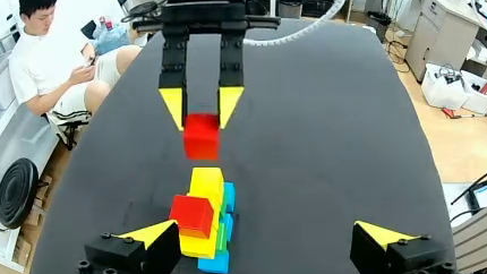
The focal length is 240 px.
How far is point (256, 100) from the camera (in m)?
0.44
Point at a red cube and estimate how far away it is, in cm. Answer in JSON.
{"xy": [202, 126], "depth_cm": 20.8}
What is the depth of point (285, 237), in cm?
28.6
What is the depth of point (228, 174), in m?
0.34
